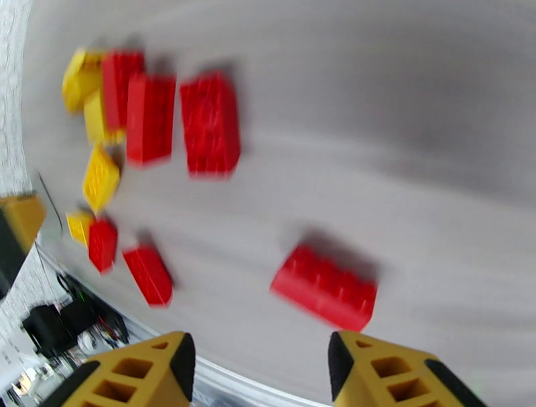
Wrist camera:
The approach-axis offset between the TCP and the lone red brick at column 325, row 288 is 5.8 cm.
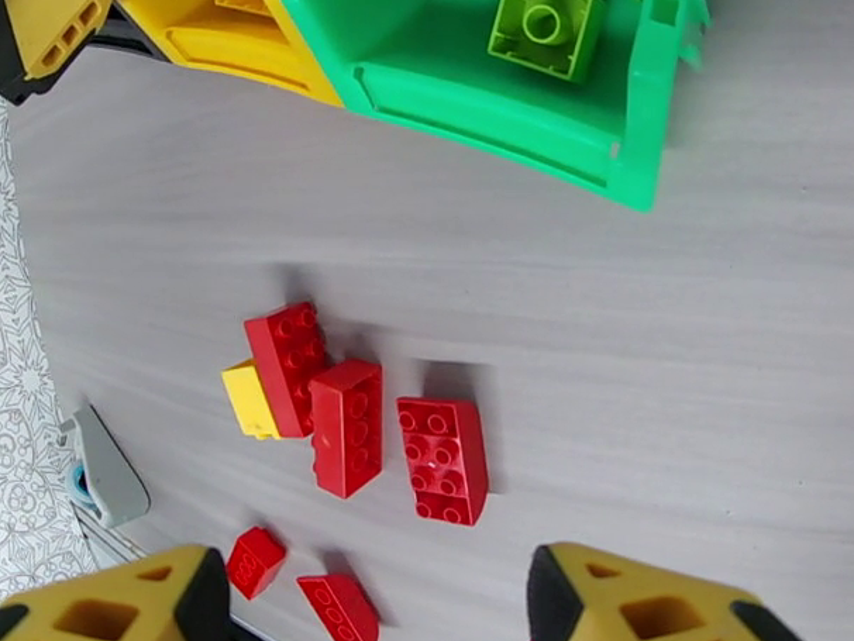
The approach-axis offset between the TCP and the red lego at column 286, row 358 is 18.1 cm.
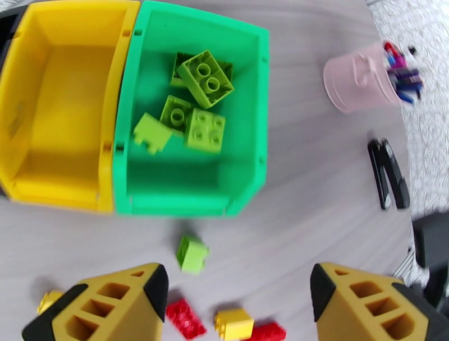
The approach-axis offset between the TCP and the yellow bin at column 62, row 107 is 13.4 cm.
